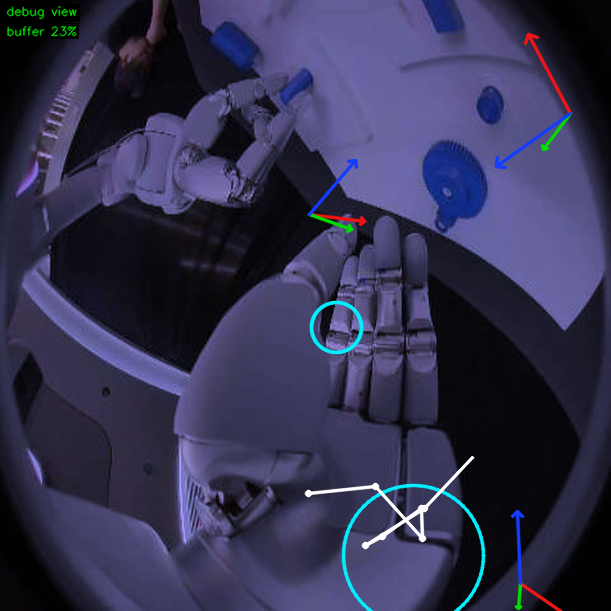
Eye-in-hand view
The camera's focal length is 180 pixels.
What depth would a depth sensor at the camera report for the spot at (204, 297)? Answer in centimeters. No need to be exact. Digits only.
111
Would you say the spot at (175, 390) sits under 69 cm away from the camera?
no
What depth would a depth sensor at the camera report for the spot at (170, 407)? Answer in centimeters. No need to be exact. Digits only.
114
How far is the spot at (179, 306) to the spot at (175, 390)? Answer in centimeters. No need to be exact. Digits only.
65
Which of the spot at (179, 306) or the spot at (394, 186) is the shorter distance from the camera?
spot at (394, 186)
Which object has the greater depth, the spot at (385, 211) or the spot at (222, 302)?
spot at (222, 302)
